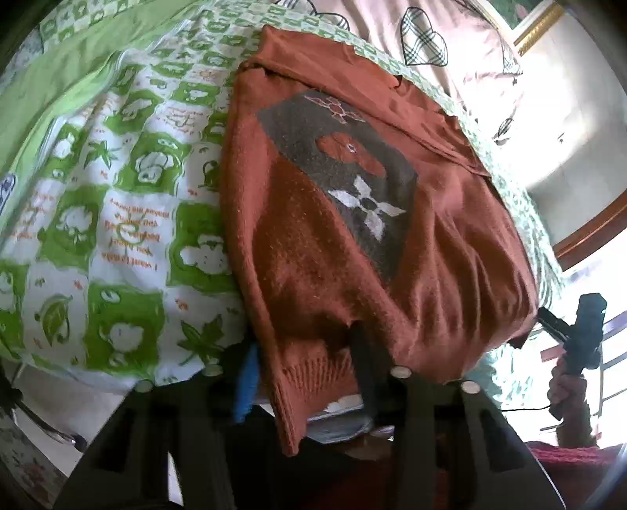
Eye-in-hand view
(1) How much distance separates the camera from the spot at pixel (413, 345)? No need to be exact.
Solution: Roughly 14 cm.
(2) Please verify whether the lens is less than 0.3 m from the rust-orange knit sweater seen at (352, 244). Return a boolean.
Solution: True
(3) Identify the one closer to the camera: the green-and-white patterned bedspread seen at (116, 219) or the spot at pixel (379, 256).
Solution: It looks like the green-and-white patterned bedspread seen at (116, 219) is nearer.
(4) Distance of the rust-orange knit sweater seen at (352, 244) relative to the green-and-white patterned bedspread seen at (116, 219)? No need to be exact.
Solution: approx 13 cm
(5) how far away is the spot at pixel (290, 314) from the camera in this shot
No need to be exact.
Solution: I'd say 11 cm.
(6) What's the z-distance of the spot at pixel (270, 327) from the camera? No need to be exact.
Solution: Around 11 cm.
